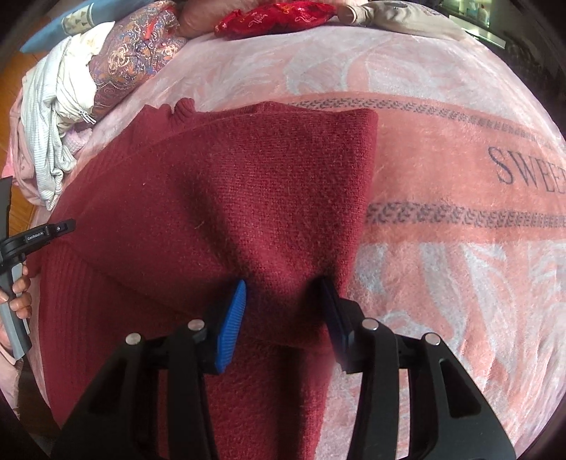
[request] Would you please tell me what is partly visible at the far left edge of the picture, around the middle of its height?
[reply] A hand holding a grey and black device
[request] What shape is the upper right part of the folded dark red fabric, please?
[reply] A squared-off corner
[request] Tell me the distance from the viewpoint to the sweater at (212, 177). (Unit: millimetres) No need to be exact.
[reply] 136
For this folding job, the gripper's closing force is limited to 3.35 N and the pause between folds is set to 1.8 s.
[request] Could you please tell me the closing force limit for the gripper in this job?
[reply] The gripper's closing force is limited to 3.35 N.
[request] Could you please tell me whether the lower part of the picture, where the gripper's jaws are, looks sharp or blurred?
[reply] The gripper's jaws in the lower part look somewhat blurred.
